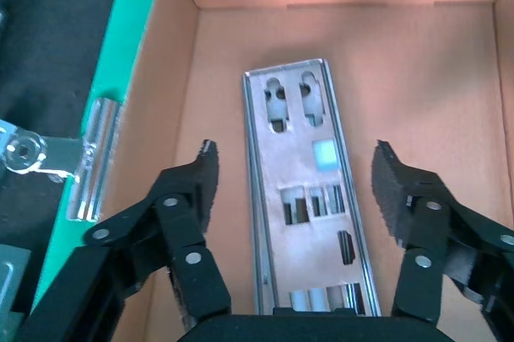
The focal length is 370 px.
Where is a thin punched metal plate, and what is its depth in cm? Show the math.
Pixel: (313, 272)
Opposite edges: (252, 203), (352, 186)
Apparent size = √((352 - 252)² + (203 - 186)²) = 101 px
Real size ≈ 6.2 cm
Distance = focal length × real size / apparent size = 370 × 6.2 / 101 = 22.7 cm
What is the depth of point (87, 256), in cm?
9.6
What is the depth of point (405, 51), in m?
0.257
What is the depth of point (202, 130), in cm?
26.0
